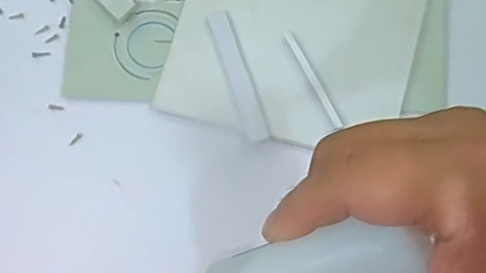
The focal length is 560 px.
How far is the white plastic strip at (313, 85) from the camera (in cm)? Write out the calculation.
Edges: (287, 32), (340, 129)
True size ≈ 14.0 cm
Apparent size = √((340 − 287)² + (129 − 32)²) = 111 px
Distance from the camera = focal length × true size / apparent size = 560 × 14.0 / 111 = 70.6 cm
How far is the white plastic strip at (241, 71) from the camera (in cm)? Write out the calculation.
Edges: (216, 12), (260, 141)
True size ≈ 17.6 cm
Apparent size = √((260 − 216)² + (141 − 12)²) = 136 px
Distance from the camera = focal length × true size / apparent size = 560 × 17.6 / 136 = 72.5 cm
